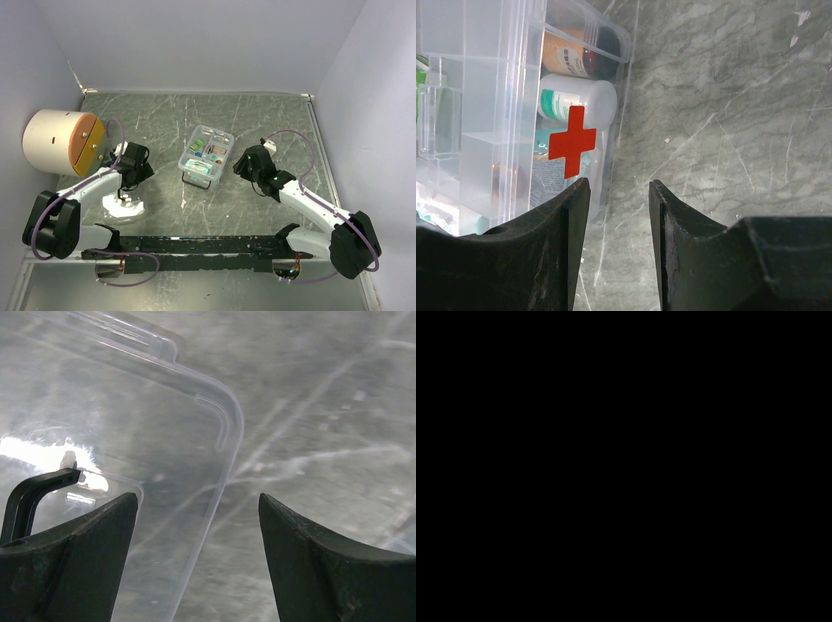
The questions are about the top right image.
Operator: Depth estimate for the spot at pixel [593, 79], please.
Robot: about 0.225 m
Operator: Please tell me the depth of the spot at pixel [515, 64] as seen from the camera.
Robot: about 0.131 m
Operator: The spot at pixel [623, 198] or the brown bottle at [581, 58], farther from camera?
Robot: the spot at pixel [623, 198]
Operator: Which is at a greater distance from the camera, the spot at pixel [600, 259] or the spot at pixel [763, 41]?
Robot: the spot at pixel [600, 259]
